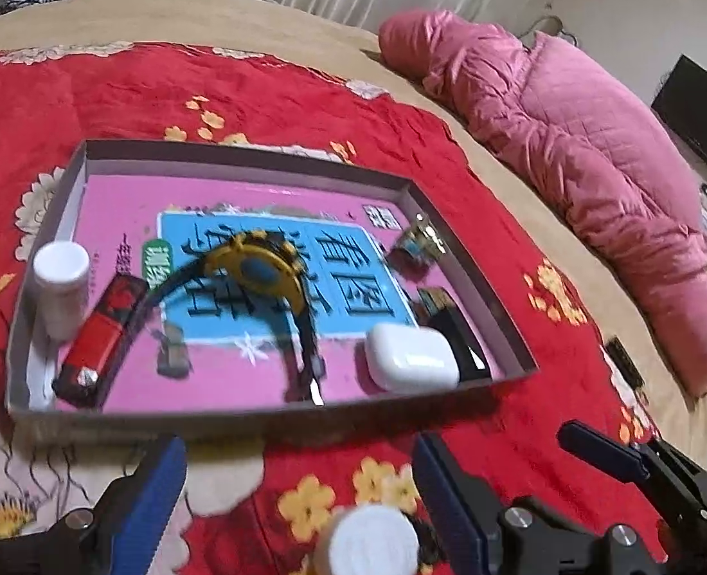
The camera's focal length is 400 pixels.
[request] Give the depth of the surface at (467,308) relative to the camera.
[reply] around 31.3 centimetres
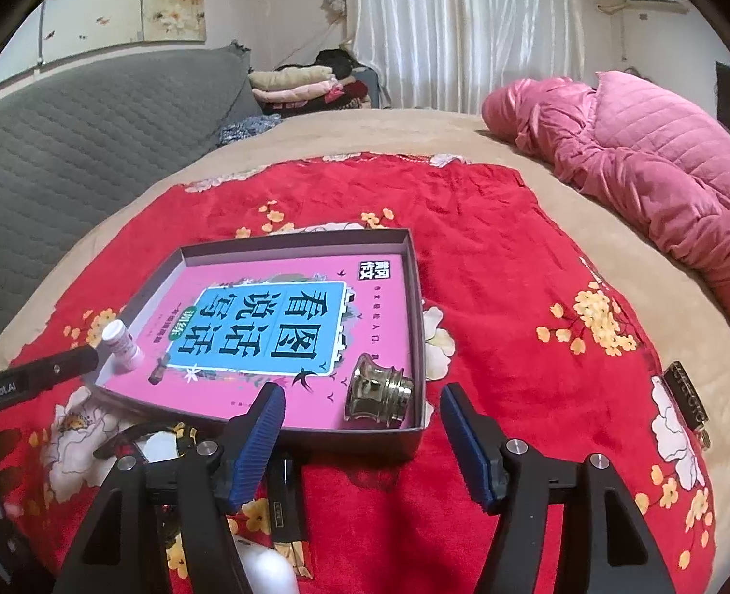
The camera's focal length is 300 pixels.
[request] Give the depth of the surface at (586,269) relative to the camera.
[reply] around 29.4 centimetres
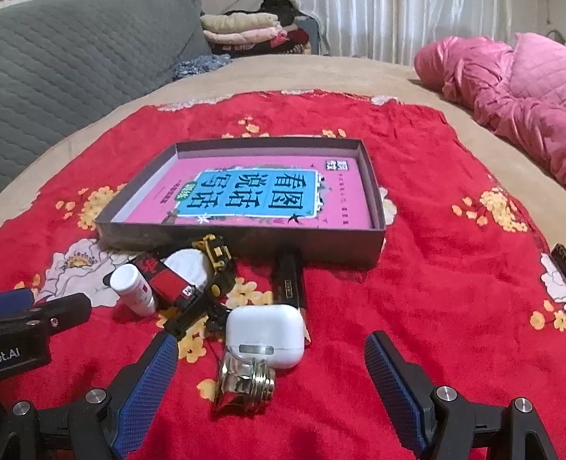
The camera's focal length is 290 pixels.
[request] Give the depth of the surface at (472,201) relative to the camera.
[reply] around 33.8 centimetres
